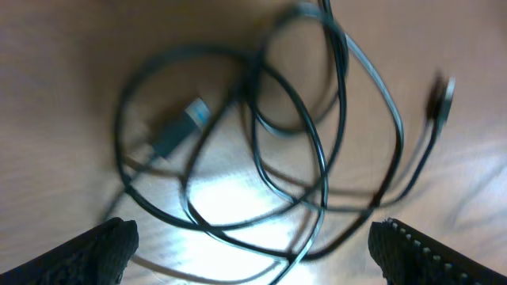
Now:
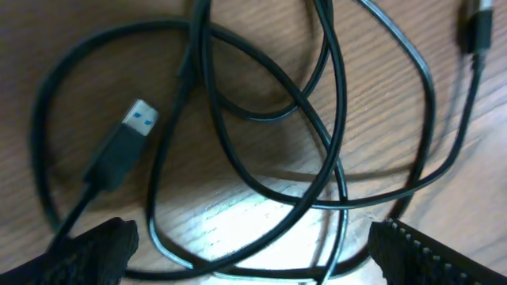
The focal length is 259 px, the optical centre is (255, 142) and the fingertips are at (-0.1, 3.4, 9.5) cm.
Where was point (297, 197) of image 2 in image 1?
[290, 195]
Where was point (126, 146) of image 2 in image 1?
[183, 129]
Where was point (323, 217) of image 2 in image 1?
[305, 214]
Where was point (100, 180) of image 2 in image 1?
[160, 149]
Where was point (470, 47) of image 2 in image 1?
[434, 116]
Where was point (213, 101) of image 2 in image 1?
[251, 113]
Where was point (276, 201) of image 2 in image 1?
[275, 194]
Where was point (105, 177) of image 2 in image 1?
[164, 148]
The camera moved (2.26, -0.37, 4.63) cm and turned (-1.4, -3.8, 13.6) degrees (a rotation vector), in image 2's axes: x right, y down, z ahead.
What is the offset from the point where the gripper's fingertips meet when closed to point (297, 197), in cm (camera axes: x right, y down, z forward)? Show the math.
In image 1: (290, 195)
Lens distortion: small
Corrected for the turn = (290, 195) rotated by (1.4, 3.8, -13.6) degrees = (318, 177)
Disparity in x = 318 − 297 = 21 px
Pixels from centre = 318 − 255 = 63 px
Depth = (focal length × move right − pixels from centre × move ahead) / disparity = (259 × 2.26 − 63 × 4.63) / 21 = (585.34 − 291.69) / 21 = 293.65 / 21 = 14.0 cm
Right of the camera = (x − centre x) × depth / focal length = (297 − 255) × 14.0 / 259 = 2.3 cm
Down from the camera = (y − centre y) × depth / focal length = (197 − 142) × 14.0 / 259 = 3.0 cm
From the fingertips = (right, down, depth) − fingertips = (2.3, 3.0, 14.0) − (-0.1, 3.4, 9.5) = (2.4, -0.4, 4.5) cm
Is that point where the fingertips would close? no
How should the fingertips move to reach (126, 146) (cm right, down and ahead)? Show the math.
In image 1: (183, 129)
Lens distortion: small
Corrected for the turn = (183, 129) rotated by (1.4, 3.8, -13.6) degrees = (199, 138)
Disparity in x = 199 − 126 = 73 px
Pixels from centre = 199 − 255 = -56 px
Depth = (focal length × move right − pixels from centre × move ahead) / disparity = (259 × 2.26 − (-56) × 4.63) / 73 = (585.34 − (-259.28)) / 73 = 844.62 / 73 = 11.6 cm
Right of the camera = (x − centre x) × depth / focal length = (126 − 255) × 11.6 / 259 = -5.8 cm
Down from the camera = (y − centre y) × depth / focal length = (146 − 142) × 11.6 / 259 = 0.2 cm
From the fingertips = (right, down, depth) − fingertips = (-5.8, 0.2, 11.6) − (-0.1, 3.4, 9.5) = (-5.7, -3.2, 2.1) cm
Is that point where the fingertips would close? no
